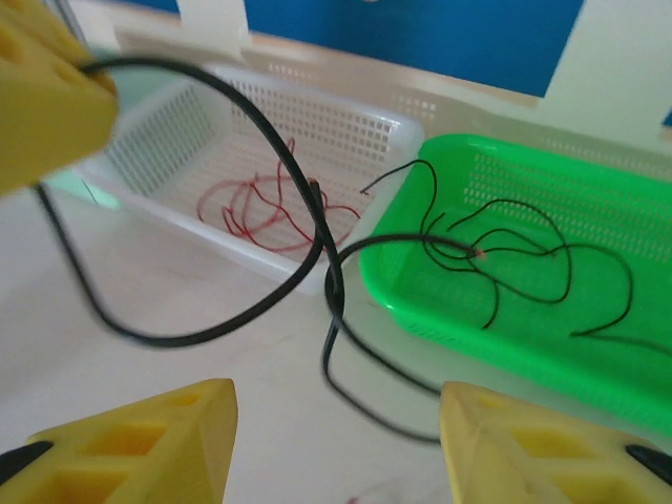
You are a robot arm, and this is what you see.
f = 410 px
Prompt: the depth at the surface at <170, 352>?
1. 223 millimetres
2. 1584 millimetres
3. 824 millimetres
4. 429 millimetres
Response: 4.

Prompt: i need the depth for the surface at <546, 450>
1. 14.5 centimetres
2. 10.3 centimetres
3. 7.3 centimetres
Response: 3.

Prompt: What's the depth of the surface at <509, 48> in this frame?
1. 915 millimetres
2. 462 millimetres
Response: 2.

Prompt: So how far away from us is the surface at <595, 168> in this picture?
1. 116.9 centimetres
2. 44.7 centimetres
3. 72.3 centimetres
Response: 2.

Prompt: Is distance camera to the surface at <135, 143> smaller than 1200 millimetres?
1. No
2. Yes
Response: 2.

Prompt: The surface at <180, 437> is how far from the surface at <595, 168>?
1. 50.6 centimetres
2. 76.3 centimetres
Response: 1.

